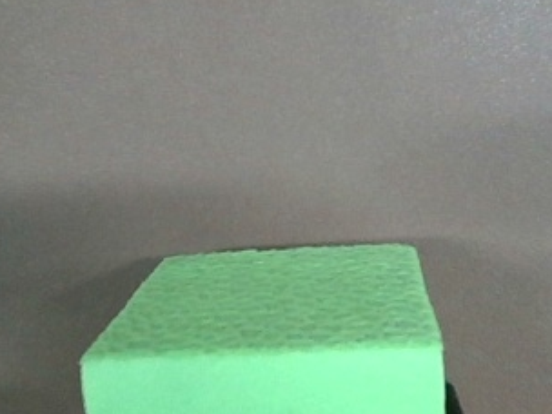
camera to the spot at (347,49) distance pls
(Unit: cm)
18.1
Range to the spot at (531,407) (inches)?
7.6
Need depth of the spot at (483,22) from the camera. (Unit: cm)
17.9
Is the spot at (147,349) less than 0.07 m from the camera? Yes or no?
No.
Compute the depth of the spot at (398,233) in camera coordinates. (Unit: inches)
7.4
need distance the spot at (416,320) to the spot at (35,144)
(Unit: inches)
4.6
